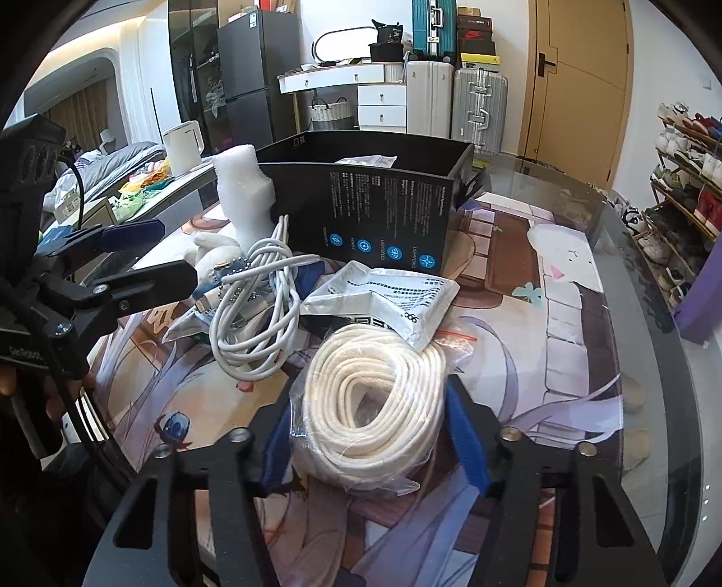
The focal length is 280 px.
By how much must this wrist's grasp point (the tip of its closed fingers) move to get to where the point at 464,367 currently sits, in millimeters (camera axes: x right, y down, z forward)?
(45, -8, 8)

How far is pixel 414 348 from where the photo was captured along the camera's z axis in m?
0.12

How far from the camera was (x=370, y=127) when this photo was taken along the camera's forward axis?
1659 millimetres

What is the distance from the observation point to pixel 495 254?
206mm

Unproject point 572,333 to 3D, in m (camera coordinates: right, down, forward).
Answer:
(0.131, 0.013, 0.149)

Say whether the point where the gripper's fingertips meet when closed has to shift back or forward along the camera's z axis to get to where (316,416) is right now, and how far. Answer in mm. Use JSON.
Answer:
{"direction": "back", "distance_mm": 29}

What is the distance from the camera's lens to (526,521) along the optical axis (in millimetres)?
41

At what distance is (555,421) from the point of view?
0.366ft

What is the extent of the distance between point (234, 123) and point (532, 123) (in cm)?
250.9

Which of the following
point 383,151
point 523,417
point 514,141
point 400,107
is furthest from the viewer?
point 514,141

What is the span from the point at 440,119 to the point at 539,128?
92.3 cm

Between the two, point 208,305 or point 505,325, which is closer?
point 208,305

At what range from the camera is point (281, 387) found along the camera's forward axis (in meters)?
0.13

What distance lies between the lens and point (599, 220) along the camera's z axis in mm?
288

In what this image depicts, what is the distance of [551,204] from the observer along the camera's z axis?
304mm

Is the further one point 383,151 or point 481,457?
point 383,151

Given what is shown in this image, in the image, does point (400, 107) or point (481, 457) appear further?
point (400, 107)

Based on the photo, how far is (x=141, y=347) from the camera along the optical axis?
0.475ft

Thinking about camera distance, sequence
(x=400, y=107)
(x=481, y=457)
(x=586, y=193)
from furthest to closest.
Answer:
(x=400, y=107) > (x=586, y=193) > (x=481, y=457)

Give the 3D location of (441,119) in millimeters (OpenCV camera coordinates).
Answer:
(436, -1263, 1453)

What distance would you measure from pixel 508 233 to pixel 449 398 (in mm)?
191

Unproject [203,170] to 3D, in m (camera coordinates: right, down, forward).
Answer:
(-0.660, -0.548, 0.814)

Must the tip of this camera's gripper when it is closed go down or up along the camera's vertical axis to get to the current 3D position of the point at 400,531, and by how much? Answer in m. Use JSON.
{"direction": "down", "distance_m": 0.050}

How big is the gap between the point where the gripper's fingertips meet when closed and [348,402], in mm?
24

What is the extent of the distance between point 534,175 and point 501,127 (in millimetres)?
1407

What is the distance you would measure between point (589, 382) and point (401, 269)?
0.14m

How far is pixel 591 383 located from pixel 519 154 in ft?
7.90
